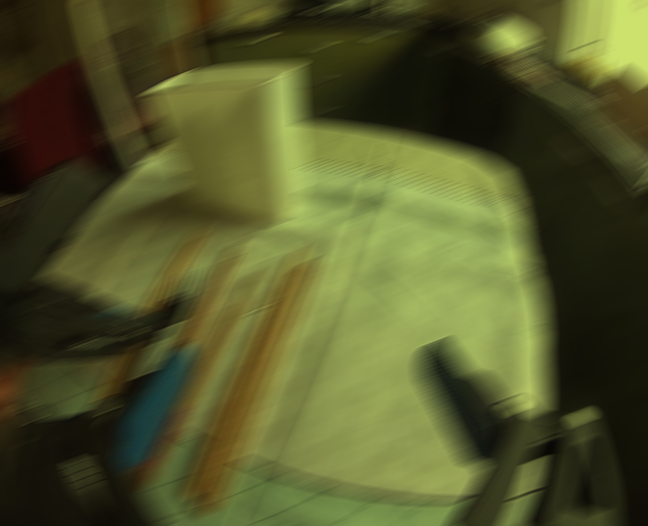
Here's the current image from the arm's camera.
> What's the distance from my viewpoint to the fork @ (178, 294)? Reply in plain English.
The camera is separated from the fork @ (178, 294) by 0.234 m.
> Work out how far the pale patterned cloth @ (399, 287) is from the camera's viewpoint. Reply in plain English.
From the viewpoint of this photo, the pale patterned cloth @ (399, 287) is 0.255 m away.
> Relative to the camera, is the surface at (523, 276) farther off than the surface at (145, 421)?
yes
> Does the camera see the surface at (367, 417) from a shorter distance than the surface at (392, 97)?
yes
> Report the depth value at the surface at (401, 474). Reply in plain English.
The surface at (401, 474) lies at roughly 0.159 m from the camera.
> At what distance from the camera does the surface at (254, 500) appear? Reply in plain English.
The surface at (254, 500) is at a depth of 0.147 m.
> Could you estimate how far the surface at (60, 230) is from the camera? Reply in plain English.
The surface at (60, 230) appears at a camera distance of 0.095 m.
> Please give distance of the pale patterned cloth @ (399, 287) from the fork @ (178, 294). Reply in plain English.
The segment joining the pale patterned cloth @ (399, 287) and the fork @ (178, 294) has a length of 0.200 m.
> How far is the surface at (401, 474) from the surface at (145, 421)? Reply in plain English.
Measured point to point, the surface at (401, 474) and the surface at (145, 421) are 0.179 m apart.
